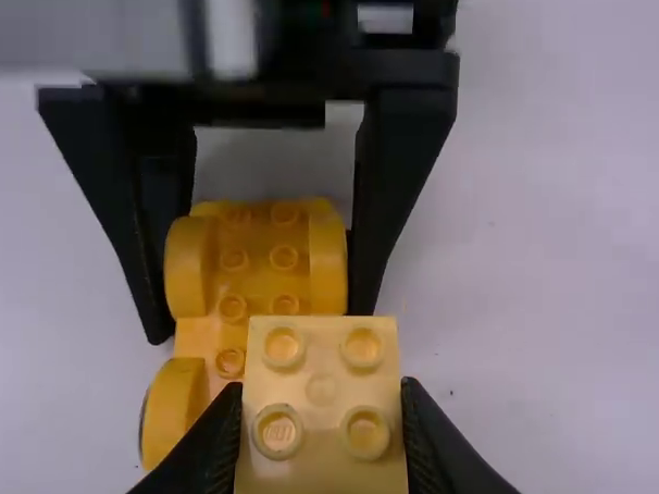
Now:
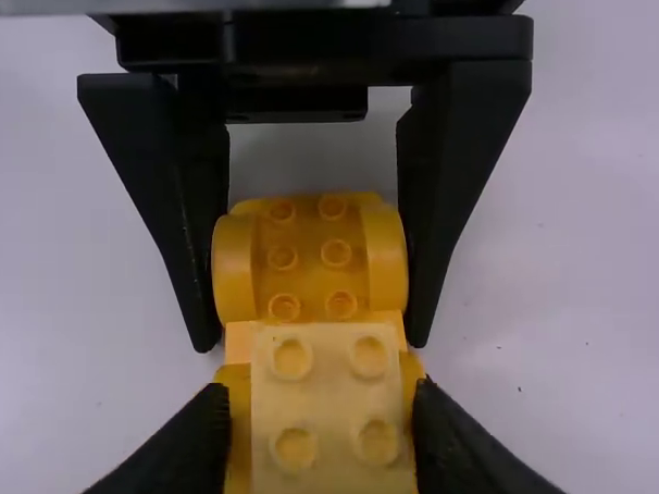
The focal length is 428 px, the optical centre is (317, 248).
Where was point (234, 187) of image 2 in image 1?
[199, 186]
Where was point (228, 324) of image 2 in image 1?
[179, 320]
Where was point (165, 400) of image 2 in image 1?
[122, 383]
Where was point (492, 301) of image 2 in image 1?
[430, 306]
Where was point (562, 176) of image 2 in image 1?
[509, 191]
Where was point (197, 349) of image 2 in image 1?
[151, 341]
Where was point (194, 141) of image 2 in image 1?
[149, 150]
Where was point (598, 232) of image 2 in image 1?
[536, 245]
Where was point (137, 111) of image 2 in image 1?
[92, 123]
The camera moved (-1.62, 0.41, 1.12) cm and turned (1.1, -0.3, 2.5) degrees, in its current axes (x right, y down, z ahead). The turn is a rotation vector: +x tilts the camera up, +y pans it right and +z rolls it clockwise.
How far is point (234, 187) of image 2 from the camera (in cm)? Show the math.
Match in image 1: (199, 186)
Lens distortion: small
Without the rotation = (199, 186) rotated by (-1.1, 0.3, -2.5) degrees = (199, 200)
Shift in x = 199 - 234 = -35 px
Pixels from centre = 199 - 317 = -118 px
Depth = (focal length * move right - pixels from centre * move ahead) / shift = (428 * (-1.62) - (-118) * 1.12) / (-35) = (-693.36 - (-132.16)) / (-35) = -561.2 / (-35) = 16.0 cm
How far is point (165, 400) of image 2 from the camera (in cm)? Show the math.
Match in image 1: (122, 383)
Lens distortion: small
Without the rotation = (122, 383) rotated by (-1.1, 0.3, -2.5) degrees = (130, 400)
Shift in x = 130 - 165 = -35 px
Pixels from centre = 130 - 317 = -187 px
Depth = (focal length * move right - pixels from centre * move ahead) / shift = (428 * (-1.62) - (-187) * 1.12) / (-35) = (-693.36 - (-209.44)) / (-35) = -483.92 / (-35) = 13.8 cm
